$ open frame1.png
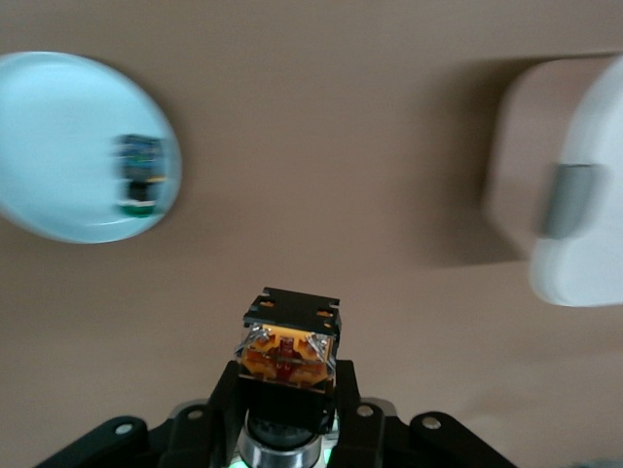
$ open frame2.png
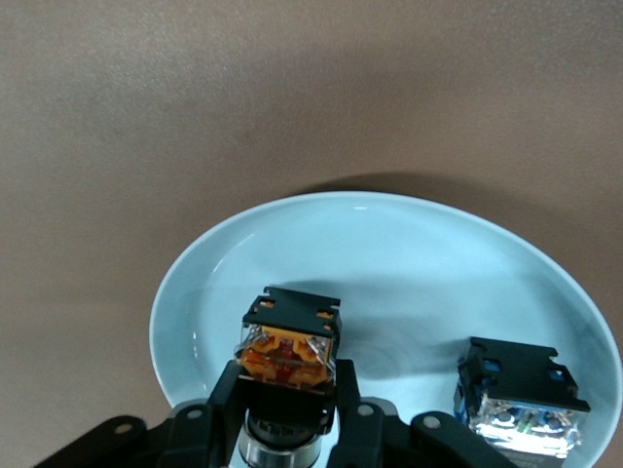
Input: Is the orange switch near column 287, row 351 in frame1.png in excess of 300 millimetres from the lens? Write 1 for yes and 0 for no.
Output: 0
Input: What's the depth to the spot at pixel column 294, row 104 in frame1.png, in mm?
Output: 383 millimetres
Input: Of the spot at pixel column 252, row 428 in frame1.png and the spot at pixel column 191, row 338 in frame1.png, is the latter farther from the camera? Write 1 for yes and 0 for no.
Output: 1
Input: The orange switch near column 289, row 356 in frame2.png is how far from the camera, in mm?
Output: 134 millimetres
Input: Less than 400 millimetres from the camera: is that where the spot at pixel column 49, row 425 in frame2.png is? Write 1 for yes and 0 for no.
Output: 1
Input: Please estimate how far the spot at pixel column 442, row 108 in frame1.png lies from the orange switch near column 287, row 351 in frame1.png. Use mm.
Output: 359 millimetres
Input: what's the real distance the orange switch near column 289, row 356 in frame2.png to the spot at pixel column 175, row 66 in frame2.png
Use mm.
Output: 106 millimetres
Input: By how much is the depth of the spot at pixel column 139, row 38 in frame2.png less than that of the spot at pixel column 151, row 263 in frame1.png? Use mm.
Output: 320 millimetres
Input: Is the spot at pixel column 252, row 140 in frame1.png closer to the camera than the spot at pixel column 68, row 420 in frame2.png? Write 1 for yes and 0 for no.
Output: 0
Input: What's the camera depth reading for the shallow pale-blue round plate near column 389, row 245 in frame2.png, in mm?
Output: 134 millimetres
